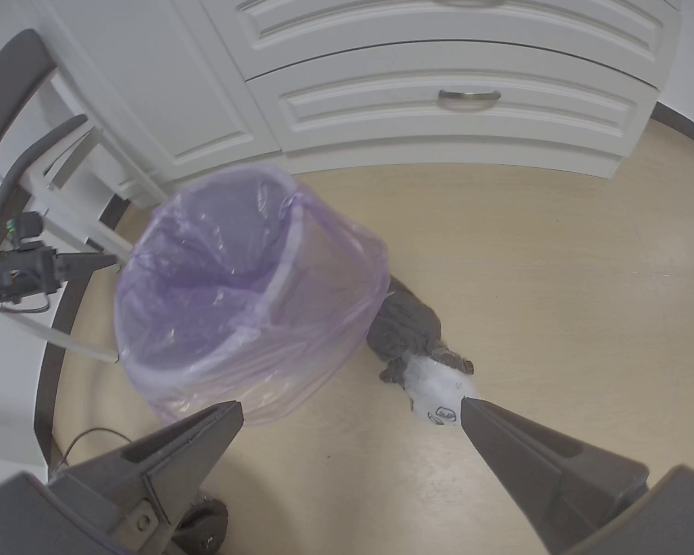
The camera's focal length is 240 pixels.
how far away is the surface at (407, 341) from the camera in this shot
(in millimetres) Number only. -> 241
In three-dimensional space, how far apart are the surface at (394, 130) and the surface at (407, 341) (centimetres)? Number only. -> 40.7
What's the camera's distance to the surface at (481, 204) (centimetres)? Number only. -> 41.7
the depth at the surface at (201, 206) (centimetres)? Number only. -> 24.3
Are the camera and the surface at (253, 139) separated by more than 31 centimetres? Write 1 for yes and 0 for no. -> 1
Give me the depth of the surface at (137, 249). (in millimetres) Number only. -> 226
